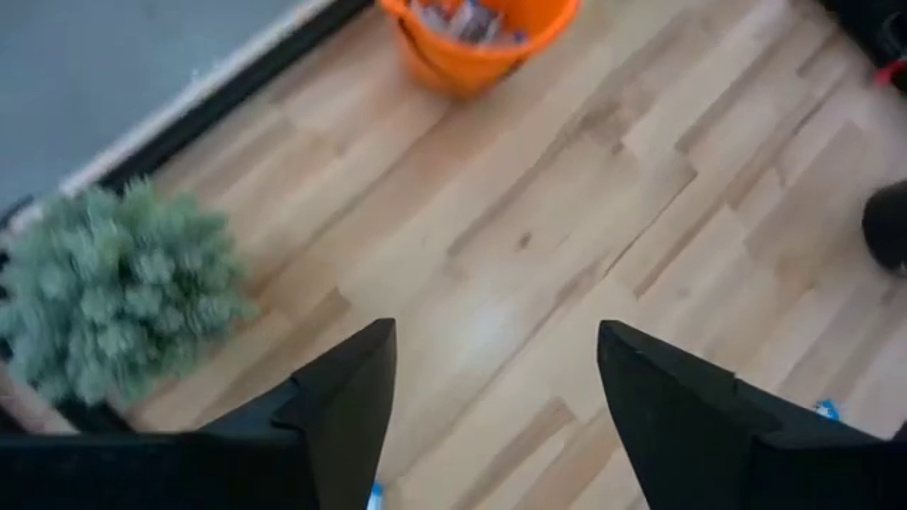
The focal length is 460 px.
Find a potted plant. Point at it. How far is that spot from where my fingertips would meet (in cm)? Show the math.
Where the fingertips would meet: pixel (500, 340), depth ~ 11.0 cm
Potted plant: pixel (105, 289), depth ~ 27.3 cm
Forward = object depth - fingertip depth = 27.3 - 11.0 = 16.3 cm
Right of the fingertips ~ -22.2 cm
Down from the fingertips ~ -0.1 cm
Total distance = sqrt(forward**2 + right**2 + down**2) = sqrt(16.3**2 + (-22.2)**2 + (-0.1)**2) = 27.5 cm
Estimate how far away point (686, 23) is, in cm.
52.0
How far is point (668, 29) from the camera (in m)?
0.516
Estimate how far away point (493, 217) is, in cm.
45.8
